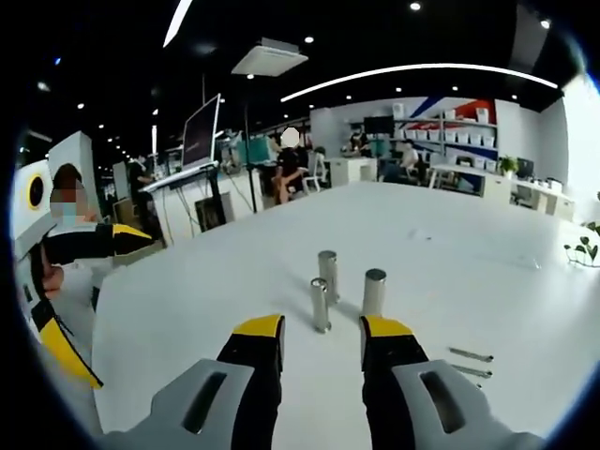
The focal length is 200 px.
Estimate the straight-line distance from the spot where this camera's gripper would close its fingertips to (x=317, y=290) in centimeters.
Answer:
3.9

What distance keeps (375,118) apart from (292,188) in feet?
7.888

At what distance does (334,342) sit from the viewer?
0.166 metres

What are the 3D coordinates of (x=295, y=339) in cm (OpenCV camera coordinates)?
(-1.7, 11.0, 17.3)

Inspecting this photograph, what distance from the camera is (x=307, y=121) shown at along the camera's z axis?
5.265 m

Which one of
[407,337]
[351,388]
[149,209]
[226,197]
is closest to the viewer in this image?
[407,337]

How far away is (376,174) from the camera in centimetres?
369.9

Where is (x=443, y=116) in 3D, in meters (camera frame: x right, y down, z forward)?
(3.175, -2.708, 3.452)

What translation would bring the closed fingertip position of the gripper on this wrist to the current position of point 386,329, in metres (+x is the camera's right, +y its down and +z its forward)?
(0.031, -0.014, -0.045)

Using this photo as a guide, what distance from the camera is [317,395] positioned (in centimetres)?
11.5

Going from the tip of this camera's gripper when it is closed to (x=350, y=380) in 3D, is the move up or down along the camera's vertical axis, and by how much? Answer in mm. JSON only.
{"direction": "down", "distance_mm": 63}

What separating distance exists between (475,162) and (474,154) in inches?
8.04

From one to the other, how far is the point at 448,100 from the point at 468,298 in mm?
5547

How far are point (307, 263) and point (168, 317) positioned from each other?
0.740ft

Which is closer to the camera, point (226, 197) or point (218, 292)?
point (218, 292)

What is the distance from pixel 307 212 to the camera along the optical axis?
0.563 meters

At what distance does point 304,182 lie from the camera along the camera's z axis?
2.292 metres

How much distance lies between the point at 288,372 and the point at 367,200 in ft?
1.927

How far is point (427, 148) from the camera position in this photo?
397.0 cm

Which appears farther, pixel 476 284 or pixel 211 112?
pixel 211 112

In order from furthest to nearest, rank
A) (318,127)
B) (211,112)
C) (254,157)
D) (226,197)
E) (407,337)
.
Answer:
(318,127) → (226,197) → (254,157) → (211,112) → (407,337)

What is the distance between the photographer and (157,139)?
124.41 inches

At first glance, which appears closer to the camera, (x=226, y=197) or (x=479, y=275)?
(x=479, y=275)

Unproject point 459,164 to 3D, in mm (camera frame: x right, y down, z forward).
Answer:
(3425, -1489, 3512)

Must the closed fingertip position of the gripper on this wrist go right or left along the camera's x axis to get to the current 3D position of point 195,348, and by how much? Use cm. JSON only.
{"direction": "left", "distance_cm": 12.7}

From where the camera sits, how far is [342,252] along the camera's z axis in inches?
13.01

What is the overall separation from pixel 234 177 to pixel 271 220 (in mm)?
1601
